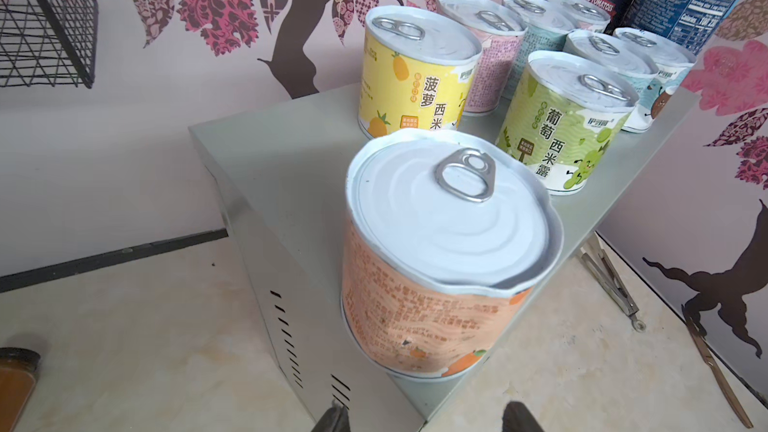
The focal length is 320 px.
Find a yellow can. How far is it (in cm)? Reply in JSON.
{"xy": [422, 54], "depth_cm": 18.5}
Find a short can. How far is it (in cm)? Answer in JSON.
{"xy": [573, 103], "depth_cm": 19.2}
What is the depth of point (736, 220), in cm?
60.6
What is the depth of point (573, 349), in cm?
56.6
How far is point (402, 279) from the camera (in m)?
0.092
